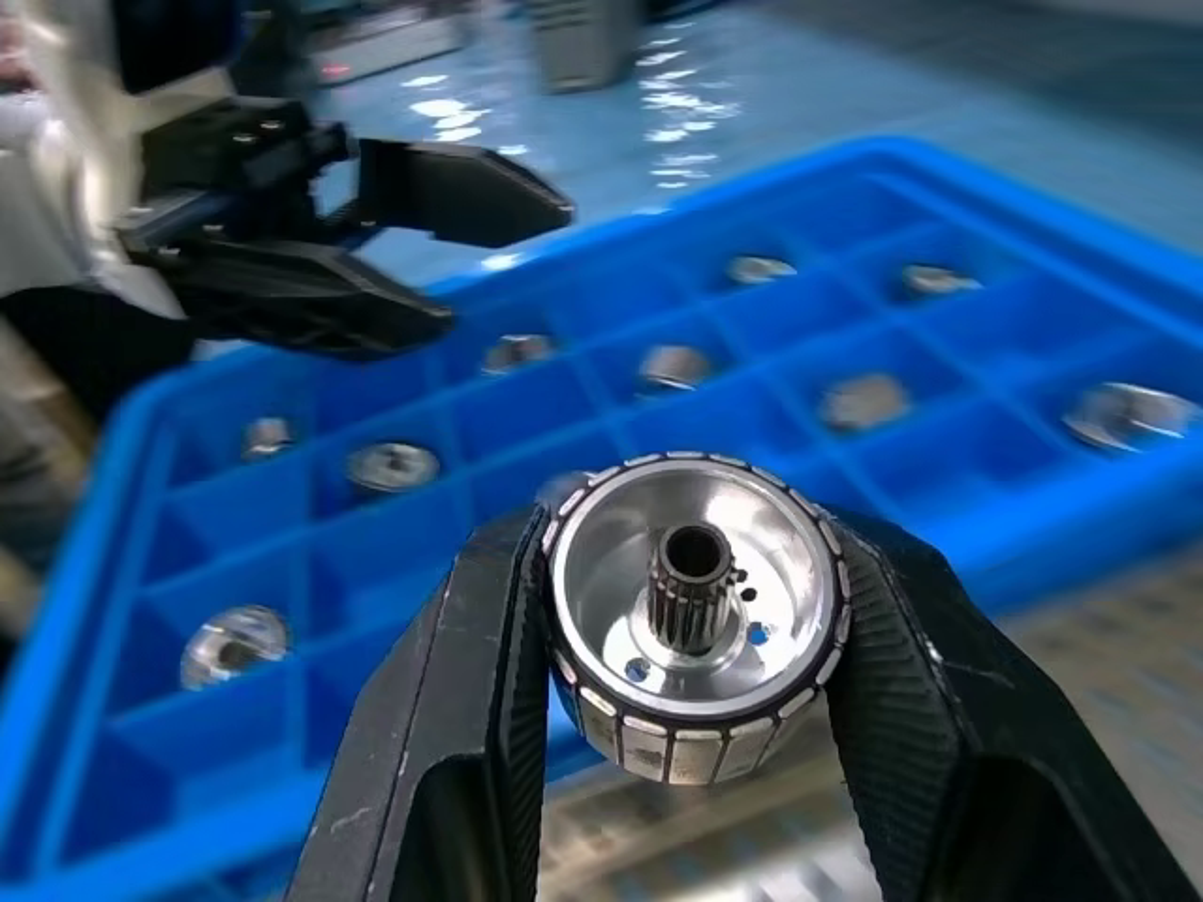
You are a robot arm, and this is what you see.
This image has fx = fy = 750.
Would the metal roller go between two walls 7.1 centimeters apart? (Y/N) Y.
